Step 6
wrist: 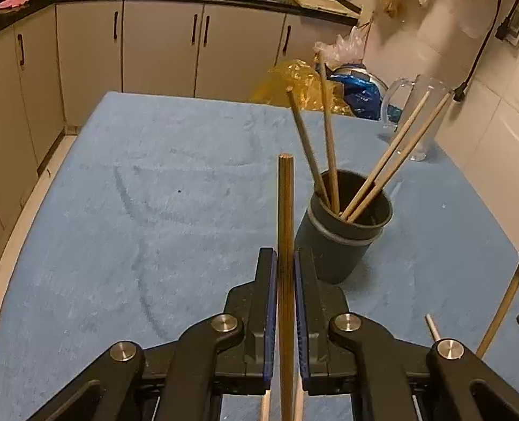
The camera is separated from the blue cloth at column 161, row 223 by 14.6 inches.
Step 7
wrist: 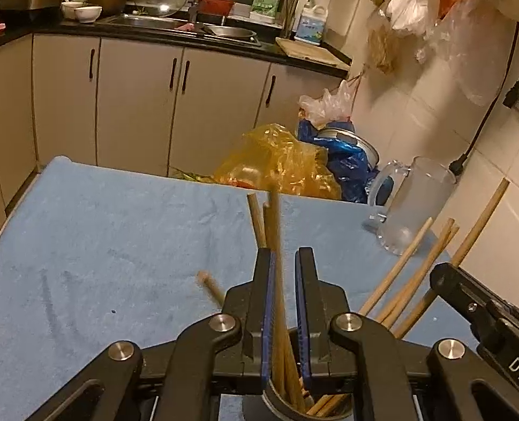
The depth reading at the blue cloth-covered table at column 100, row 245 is 14.9 inches.
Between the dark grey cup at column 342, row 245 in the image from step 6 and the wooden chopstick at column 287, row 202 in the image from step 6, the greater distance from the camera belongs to the dark grey cup.
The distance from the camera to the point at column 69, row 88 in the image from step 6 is 54.4 inches.
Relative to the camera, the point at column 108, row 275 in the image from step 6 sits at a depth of 12.1 inches.
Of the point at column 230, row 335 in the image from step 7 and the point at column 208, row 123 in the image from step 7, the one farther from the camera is the point at column 208, row 123 in the image from step 7.
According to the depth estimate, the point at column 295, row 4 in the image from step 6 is 49.2 inches from the camera.
